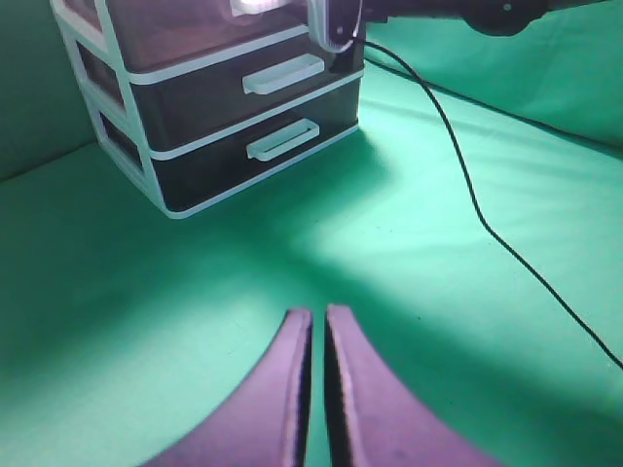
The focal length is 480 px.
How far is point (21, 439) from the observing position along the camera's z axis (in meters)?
0.41

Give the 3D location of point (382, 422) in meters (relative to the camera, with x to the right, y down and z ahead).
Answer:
(0.010, 0.030, 0.070)

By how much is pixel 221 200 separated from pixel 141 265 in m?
0.14

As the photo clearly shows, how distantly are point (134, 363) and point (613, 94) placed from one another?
0.69 m

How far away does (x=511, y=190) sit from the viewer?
2.159ft

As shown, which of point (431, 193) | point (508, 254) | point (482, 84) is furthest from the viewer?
point (482, 84)

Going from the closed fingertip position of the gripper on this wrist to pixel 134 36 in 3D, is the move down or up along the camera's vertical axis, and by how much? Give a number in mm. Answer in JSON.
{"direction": "up", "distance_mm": 203}

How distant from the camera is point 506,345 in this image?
1.579 feet

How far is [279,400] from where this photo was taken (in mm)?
76

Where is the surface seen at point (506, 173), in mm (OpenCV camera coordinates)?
(278, -62, 685)

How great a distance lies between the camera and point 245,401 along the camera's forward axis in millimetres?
76

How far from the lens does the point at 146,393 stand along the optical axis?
0.45m

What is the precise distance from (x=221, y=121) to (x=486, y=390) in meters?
0.41

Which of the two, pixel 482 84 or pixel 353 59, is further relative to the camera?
pixel 482 84

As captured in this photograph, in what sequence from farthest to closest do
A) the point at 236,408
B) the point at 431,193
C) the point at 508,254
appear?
the point at 431,193
the point at 508,254
the point at 236,408

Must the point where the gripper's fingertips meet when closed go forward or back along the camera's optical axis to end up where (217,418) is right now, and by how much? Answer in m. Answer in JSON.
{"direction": "back", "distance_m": 0.050}

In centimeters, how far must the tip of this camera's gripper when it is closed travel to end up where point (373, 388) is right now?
4.1

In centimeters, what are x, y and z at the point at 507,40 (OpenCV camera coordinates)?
(29.5, -26.7, 72.7)

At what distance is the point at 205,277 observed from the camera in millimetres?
547

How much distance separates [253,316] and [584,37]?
0.57 metres

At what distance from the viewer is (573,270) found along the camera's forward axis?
55.3cm

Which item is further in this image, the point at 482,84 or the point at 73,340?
the point at 482,84

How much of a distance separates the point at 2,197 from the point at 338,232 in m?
0.45

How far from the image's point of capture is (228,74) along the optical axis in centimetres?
54.7

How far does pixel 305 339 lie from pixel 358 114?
2.432 ft

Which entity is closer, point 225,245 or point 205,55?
point 205,55

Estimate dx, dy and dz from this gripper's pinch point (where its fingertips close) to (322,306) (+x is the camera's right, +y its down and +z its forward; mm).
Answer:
(10, 65, 395)
